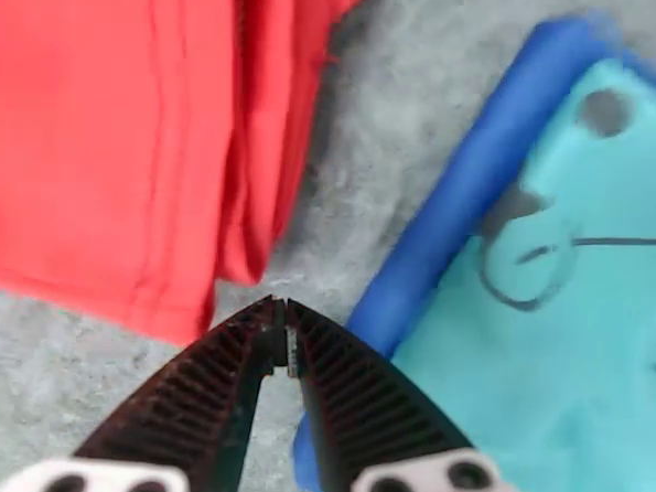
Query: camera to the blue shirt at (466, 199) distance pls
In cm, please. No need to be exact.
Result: 13 centimetres
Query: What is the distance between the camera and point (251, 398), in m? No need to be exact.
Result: 0.11 metres
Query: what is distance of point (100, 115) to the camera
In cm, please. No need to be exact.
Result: 12 centimetres
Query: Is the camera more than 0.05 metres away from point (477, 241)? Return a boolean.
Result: true
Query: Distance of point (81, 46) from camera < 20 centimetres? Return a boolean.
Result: true
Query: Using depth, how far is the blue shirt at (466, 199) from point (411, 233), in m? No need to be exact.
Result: 0.02 metres
